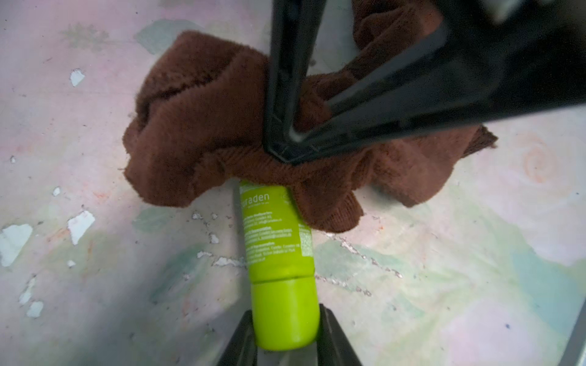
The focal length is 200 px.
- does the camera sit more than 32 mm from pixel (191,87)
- yes
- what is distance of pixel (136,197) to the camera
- 113 mm
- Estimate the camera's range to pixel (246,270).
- 104 mm
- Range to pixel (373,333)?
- 98 mm
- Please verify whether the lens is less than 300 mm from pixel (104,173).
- yes
